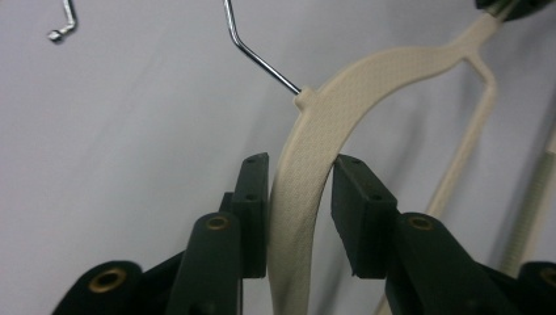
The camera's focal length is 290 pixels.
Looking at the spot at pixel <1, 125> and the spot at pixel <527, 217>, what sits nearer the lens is the spot at pixel <527, 217>.
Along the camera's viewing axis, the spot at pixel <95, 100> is 19.8 cm out.
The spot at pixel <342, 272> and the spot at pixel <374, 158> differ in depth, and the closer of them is the spot at pixel <342, 272>.
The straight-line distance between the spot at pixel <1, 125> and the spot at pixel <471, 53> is 29.4 cm.
